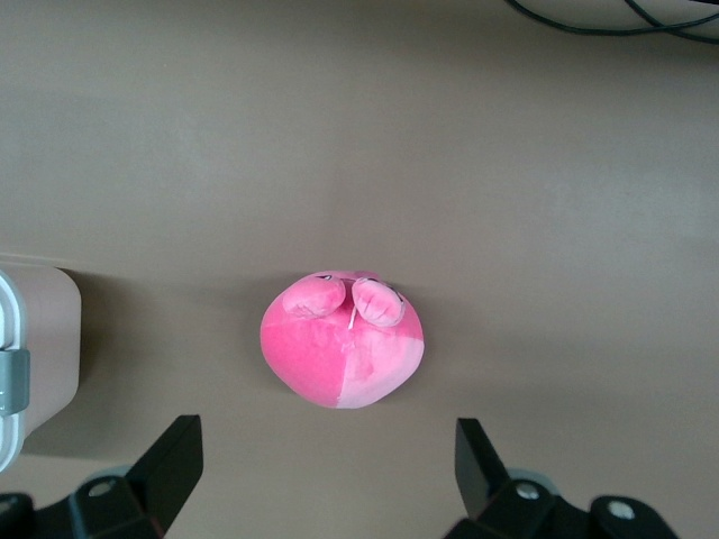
If this photo were printed on thin paper and held up to a light, would the white lid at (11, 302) look to the left or right of the toy when seen from the back?
=> right
Suppose a half-photo thumbnail must exclude the white lid. Which half, left or right, should it show?
=> right
